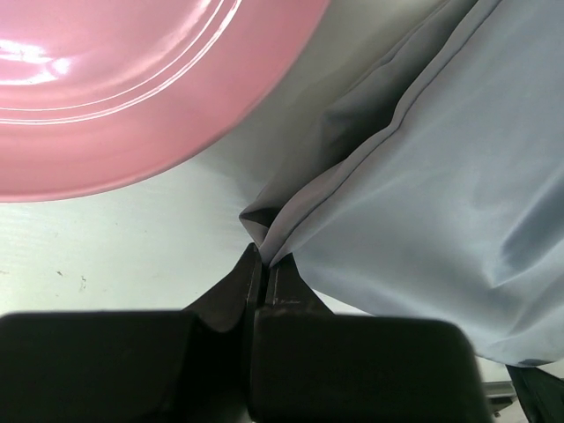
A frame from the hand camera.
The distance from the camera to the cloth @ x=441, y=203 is 188 mm.
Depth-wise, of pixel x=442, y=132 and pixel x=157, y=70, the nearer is pixel x=157, y=70.
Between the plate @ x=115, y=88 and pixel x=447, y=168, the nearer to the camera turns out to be the plate @ x=115, y=88.
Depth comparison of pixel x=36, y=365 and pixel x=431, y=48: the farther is pixel x=431, y=48.
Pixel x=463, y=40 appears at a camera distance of 128 mm.
